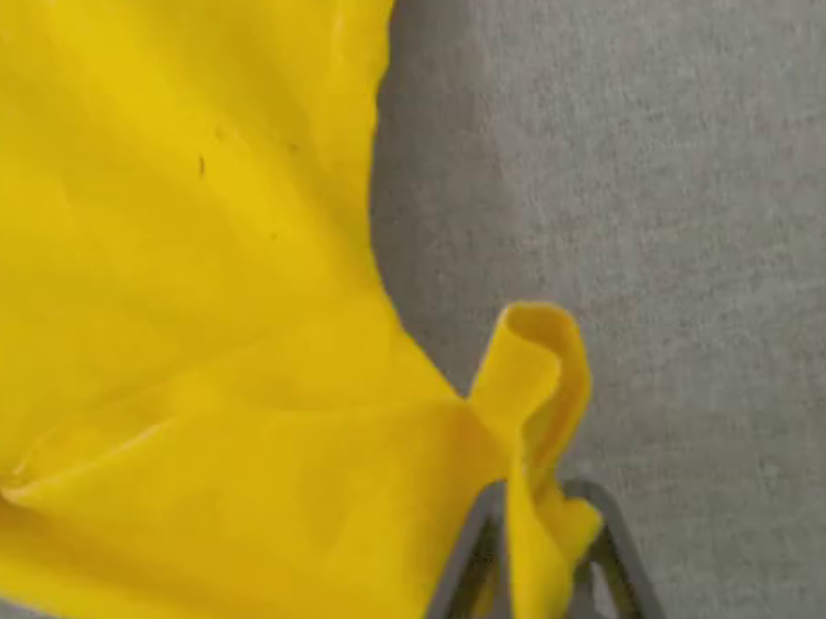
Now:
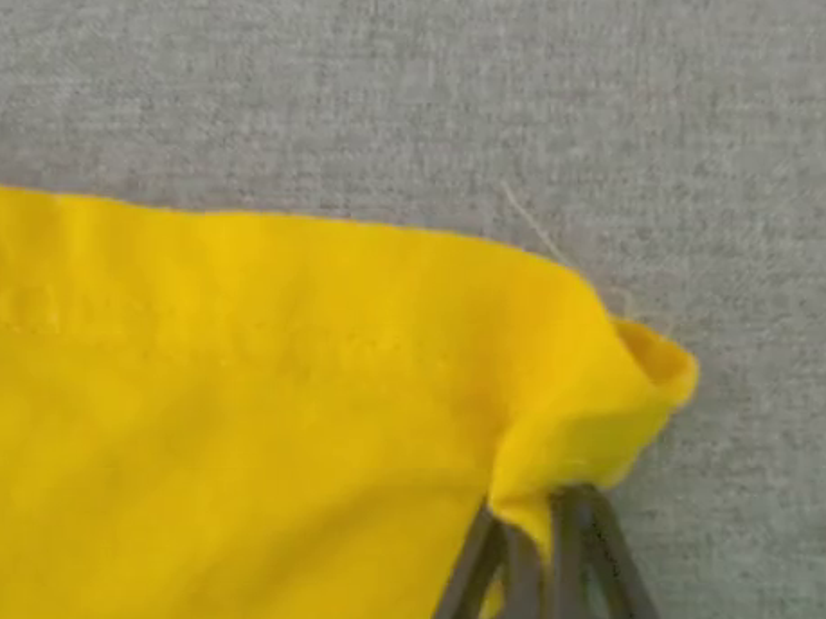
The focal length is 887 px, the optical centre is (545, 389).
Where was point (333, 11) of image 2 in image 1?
out of view
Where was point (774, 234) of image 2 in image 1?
out of view
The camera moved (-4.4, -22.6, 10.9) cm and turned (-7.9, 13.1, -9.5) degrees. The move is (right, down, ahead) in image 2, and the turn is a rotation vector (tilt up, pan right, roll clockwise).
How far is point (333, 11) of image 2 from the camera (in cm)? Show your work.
In image 1: out of view, so can't triangulate
Estimated depth ~ 13.3 cm
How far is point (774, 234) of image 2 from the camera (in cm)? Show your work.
In image 1: out of view, so can't triangulate
Estimated depth ~ 11.9 cm
